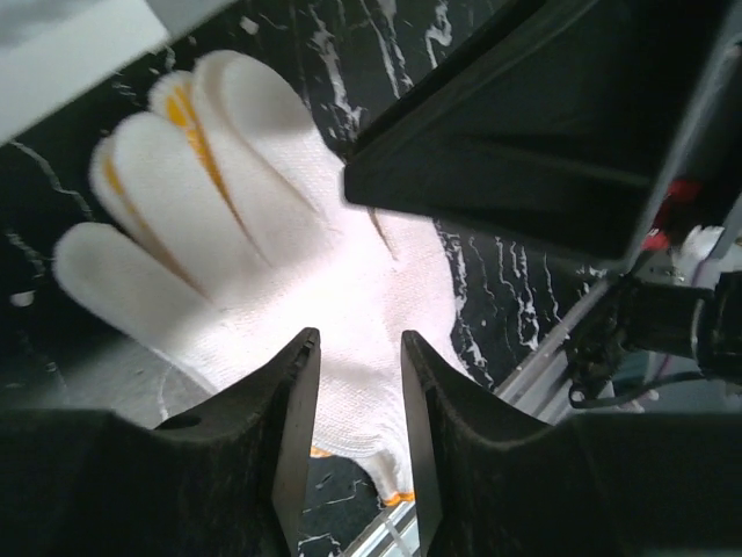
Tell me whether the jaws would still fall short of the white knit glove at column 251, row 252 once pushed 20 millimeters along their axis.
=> yes
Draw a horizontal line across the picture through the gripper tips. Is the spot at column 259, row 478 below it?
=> yes
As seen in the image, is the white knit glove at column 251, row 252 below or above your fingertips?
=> above
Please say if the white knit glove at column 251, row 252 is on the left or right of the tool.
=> left
